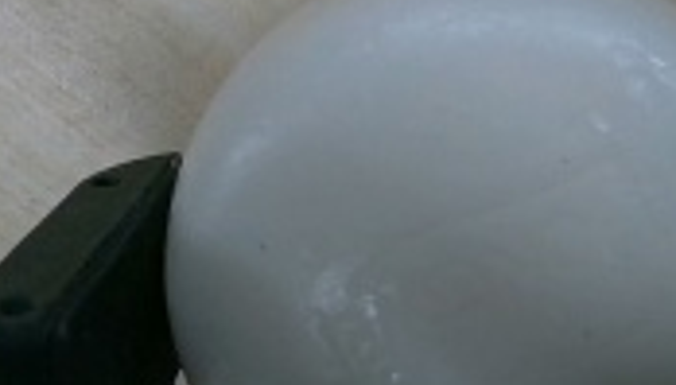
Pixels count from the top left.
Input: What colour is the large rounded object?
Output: It is a pale greyish white.
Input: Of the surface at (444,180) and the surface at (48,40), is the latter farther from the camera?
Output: Yes.
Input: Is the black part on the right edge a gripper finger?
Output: It's on the left edge.
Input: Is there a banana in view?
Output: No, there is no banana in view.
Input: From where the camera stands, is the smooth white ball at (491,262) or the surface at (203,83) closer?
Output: Going with the smooth white ball at (491,262).
